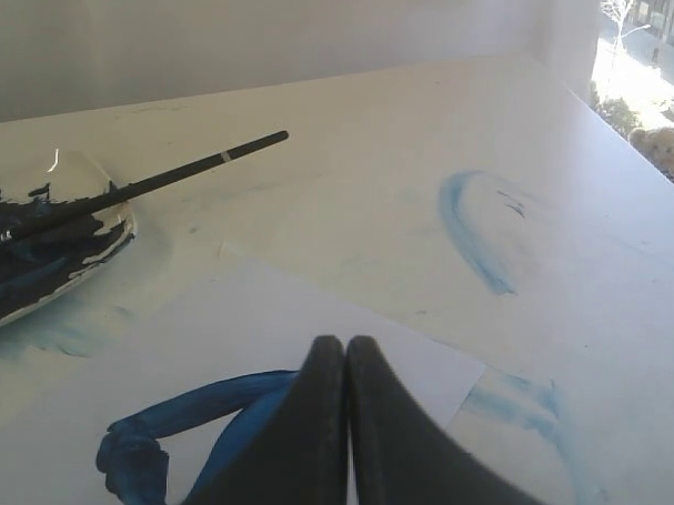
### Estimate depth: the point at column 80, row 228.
0.472 meters.

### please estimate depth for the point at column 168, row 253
0.437 meters.

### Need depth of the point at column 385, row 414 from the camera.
0.085 meters.

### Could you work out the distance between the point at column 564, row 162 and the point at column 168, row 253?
0.343 meters.

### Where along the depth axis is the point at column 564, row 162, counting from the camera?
0.476 meters.

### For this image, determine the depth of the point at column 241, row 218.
0.465 meters.

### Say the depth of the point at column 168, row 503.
0.273 meters.

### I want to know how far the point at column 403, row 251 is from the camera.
0.404 meters.

